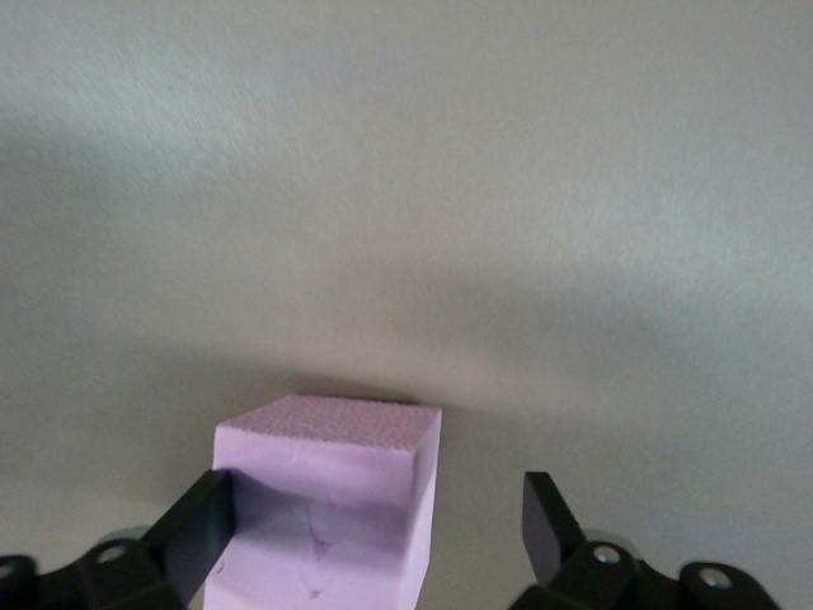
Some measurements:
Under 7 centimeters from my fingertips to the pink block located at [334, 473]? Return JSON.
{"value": true}
